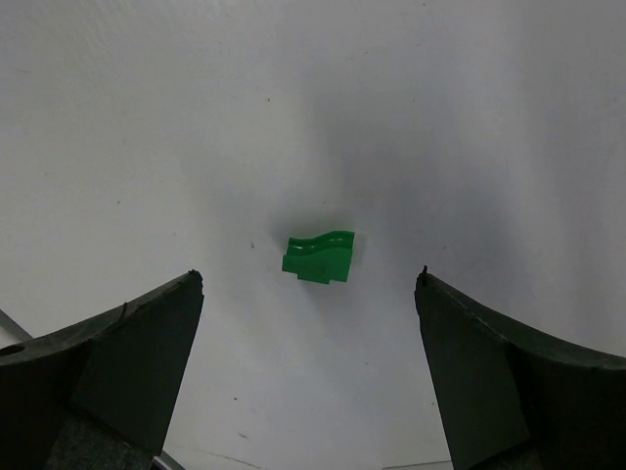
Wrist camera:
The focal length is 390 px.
The gap between the jaw tips and the small green lego located at column 320, row 259 is about 0.031m.
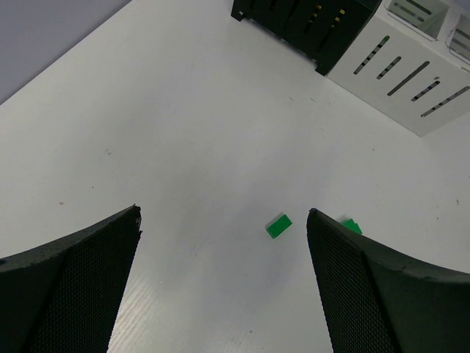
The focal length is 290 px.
The gap between the jaw tips and the green block located at column 281, row 222 is about 0.240m.
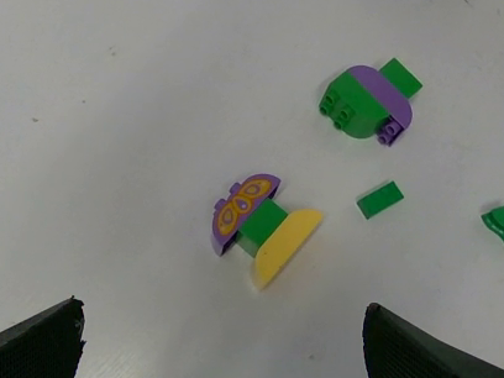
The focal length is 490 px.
The gap between the jaw tips and the purple lego located at column 232, row 210 is about 0.185m.
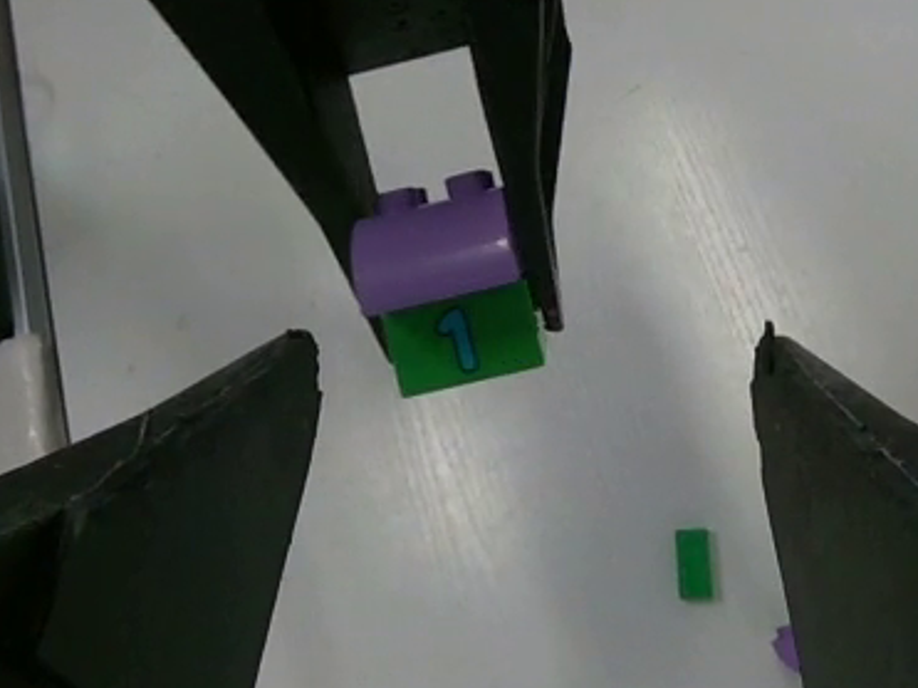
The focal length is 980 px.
The gap between the jaw tips and the purple lego located at column 416, row 253 is about 0.053m.
